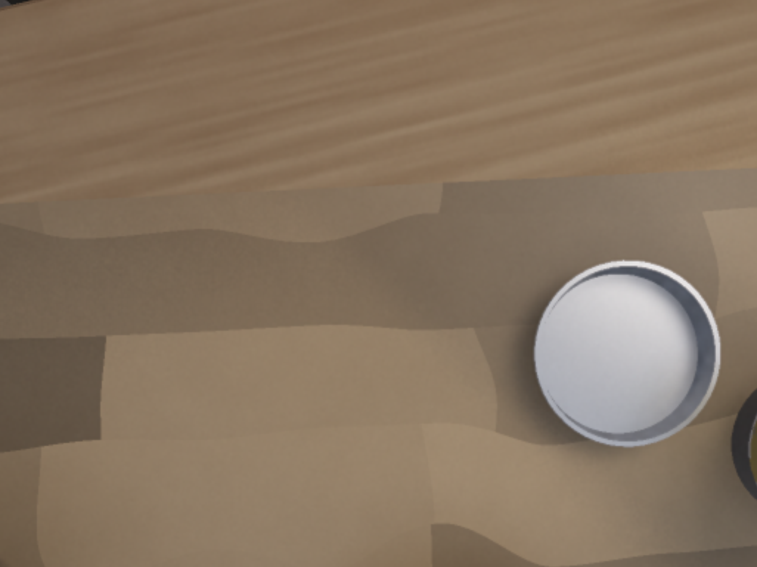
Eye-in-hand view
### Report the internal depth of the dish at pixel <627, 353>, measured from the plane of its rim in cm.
1.2

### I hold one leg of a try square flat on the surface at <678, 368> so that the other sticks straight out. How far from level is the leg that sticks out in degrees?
90

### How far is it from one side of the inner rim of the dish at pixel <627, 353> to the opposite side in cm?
5.3

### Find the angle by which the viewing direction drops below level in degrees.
84

